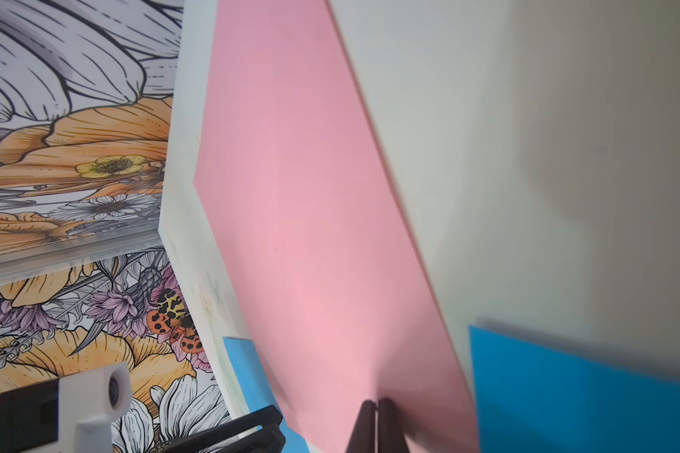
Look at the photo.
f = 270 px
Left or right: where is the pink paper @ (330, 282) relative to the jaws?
Left
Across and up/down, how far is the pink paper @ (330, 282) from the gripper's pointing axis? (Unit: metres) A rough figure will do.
Left by 0.02 m, then up by 0.03 m
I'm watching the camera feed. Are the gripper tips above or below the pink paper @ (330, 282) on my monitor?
Below
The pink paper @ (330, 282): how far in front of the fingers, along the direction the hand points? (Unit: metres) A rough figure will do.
0.02 m
